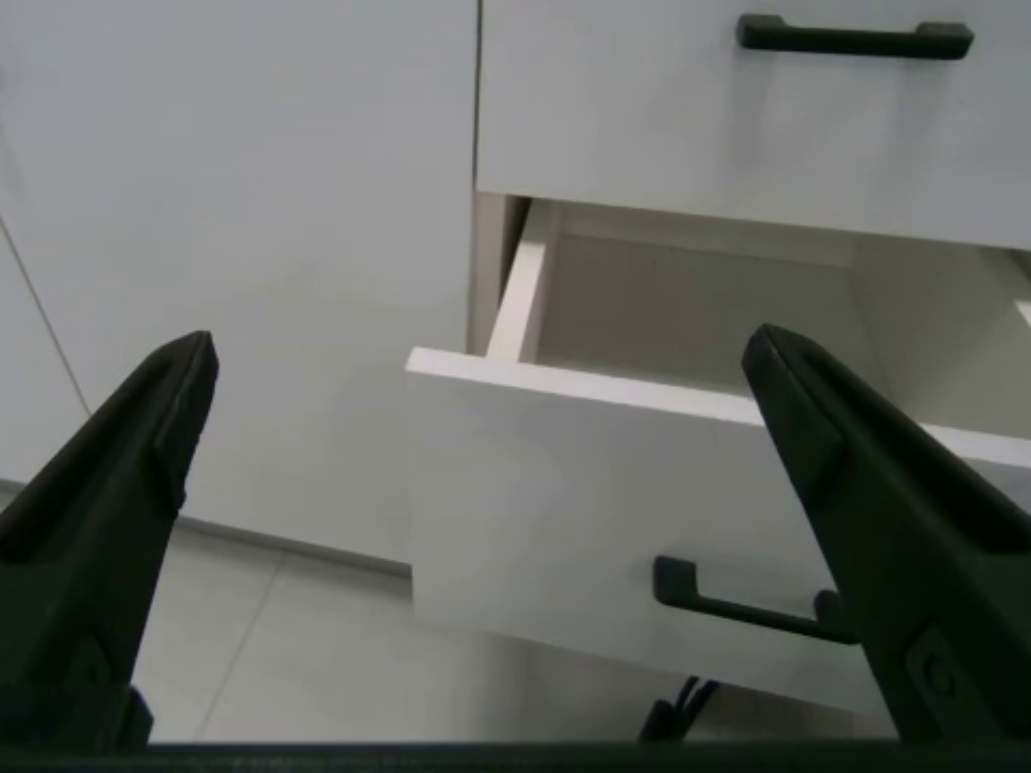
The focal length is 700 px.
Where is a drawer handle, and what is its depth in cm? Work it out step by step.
Position in the image: (941, 41)
Opposite edges: (737, 31), (971, 42)
Span in the image = sqrt((971 - 737)**2 + (42 - 31)**2) = 234 px
Physical span ~ 10.7 cm
Depth = focal length * physical span / span in the image = 700 * 10.7 / 234 = 32.0 cm
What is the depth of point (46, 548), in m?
0.084
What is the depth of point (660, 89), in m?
0.390
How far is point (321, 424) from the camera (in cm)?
62.5
